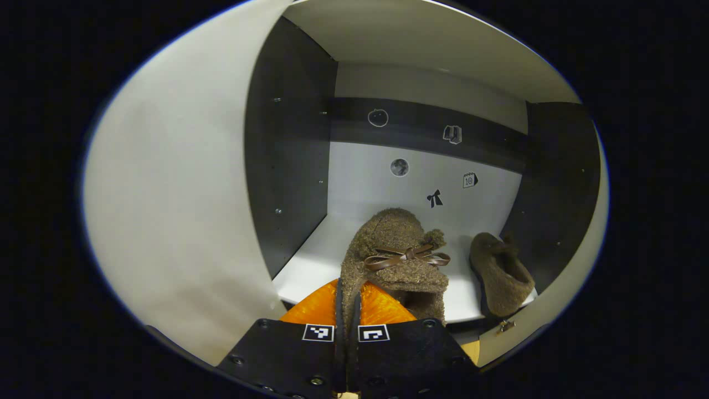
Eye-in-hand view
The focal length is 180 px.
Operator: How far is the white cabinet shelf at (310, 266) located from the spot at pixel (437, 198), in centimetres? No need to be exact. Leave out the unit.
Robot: 30
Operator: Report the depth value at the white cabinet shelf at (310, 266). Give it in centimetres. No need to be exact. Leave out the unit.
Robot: 27
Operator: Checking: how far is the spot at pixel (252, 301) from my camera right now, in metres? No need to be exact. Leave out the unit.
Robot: 0.15
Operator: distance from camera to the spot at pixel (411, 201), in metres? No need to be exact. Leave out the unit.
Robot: 0.37
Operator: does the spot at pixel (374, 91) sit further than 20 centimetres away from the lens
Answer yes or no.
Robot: Yes
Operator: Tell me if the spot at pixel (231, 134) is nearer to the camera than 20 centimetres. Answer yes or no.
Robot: Yes
